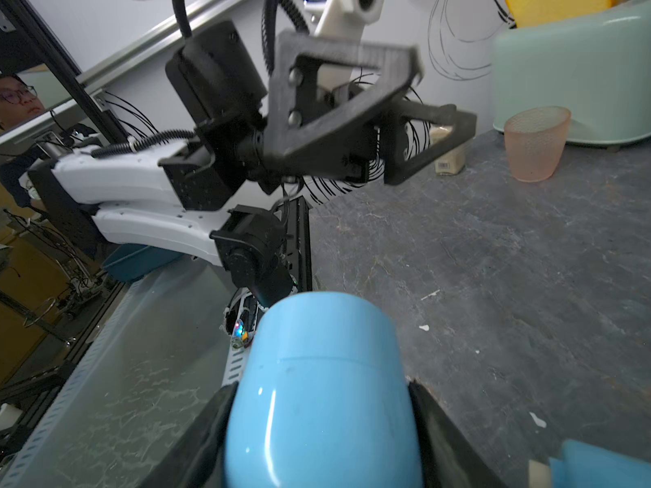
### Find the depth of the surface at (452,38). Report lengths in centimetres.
54.1cm

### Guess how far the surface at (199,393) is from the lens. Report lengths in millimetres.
369mm

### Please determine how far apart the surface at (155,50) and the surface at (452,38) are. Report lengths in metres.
0.565m

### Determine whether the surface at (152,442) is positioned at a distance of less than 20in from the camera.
Yes

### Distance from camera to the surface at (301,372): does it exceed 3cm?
Yes

